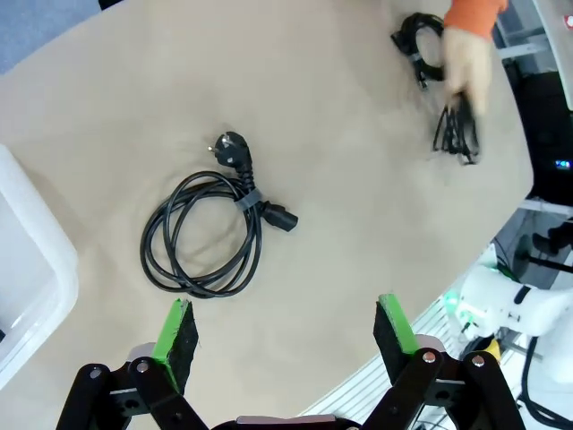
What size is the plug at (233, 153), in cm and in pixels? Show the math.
True span ≈ 4.0 cm
Edges: (220, 136), (244, 167)
Apparent span = sqrt((244 - 220)^2 + (167 - 136)^2) = 39 px
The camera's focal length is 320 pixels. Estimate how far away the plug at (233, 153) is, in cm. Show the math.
Distance from the camera = focal length * true span / apparent span = 320 * 4.0 / 39 = 32.8 cm
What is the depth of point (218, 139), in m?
0.327
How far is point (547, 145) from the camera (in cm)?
124.3
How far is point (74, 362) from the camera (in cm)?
30.7
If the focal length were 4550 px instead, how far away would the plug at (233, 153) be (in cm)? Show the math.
Distance from the camera = focal length * true span / apparent span = 4550 * 4.0 / 39 = 466.7 cm
